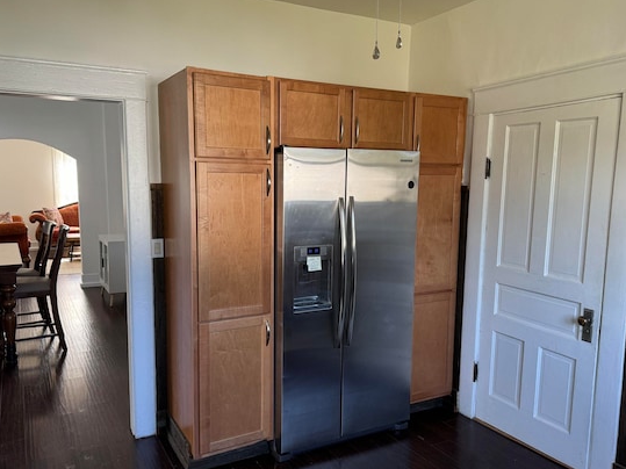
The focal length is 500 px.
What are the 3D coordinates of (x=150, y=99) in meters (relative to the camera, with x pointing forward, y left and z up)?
(2.91, 0.94, 0.78)

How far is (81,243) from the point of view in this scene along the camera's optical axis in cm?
710

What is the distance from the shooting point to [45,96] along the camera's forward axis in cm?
264

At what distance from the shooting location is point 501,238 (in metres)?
3.09

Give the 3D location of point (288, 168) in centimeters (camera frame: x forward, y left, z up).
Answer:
(262, 13, 34)

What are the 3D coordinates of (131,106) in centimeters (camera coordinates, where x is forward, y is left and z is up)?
(283, 102, 72)

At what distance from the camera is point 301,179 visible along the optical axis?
105 inches

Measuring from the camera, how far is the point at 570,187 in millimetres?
2680

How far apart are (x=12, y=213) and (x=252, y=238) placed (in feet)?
31.4

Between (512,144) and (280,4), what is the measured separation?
5.59 feet

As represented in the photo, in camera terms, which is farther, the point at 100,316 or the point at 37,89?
the point at 100,316

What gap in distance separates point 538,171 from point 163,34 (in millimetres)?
2292

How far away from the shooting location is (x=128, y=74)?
2.81 metres

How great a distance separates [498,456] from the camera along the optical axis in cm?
285

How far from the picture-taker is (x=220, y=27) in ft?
10.1

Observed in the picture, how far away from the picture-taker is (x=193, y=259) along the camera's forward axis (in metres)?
2.53

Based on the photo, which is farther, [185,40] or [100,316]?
[100,316]

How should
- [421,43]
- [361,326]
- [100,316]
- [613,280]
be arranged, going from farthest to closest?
[100,316]
[421,43]
[361,326]
[613,280]

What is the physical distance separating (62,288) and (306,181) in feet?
19.0

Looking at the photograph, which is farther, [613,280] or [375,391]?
[375,391]

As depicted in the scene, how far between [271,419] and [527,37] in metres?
2.63

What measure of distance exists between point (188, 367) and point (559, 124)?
2394 millimetres

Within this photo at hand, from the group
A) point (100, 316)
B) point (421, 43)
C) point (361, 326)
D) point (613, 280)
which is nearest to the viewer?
point (613, 280)
